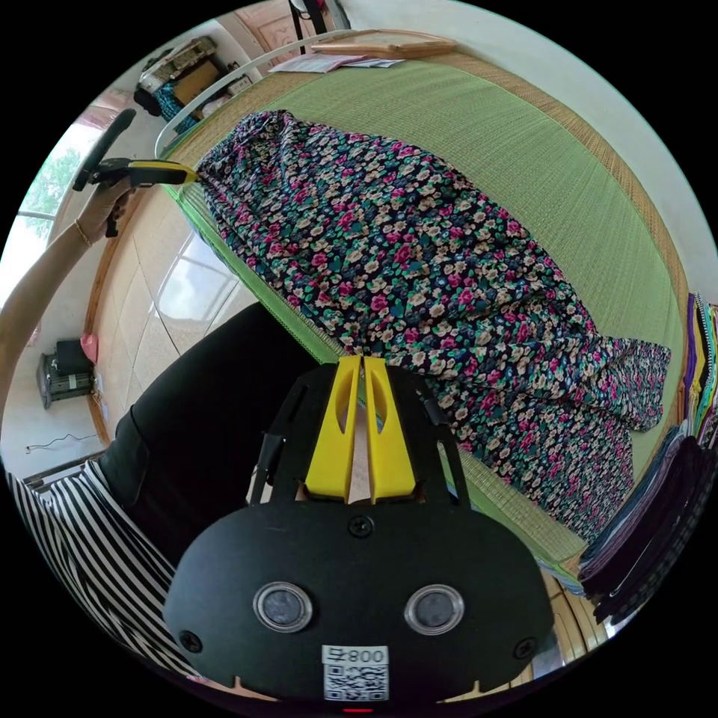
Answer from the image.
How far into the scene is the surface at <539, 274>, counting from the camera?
0.287 m
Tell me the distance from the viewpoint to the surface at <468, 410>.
0.335 m
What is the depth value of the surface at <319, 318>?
0.341 m
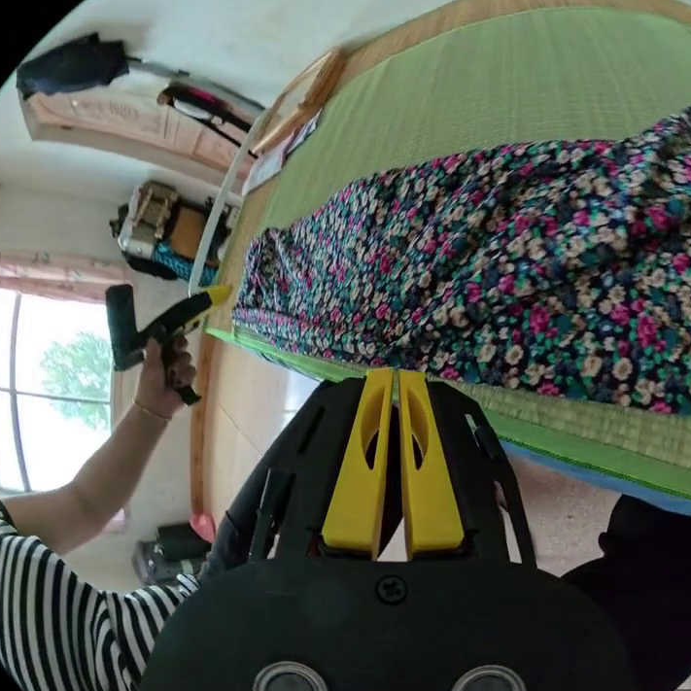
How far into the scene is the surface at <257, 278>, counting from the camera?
0.888 m
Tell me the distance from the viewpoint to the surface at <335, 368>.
0.544 m
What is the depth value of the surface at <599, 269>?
0.229 m
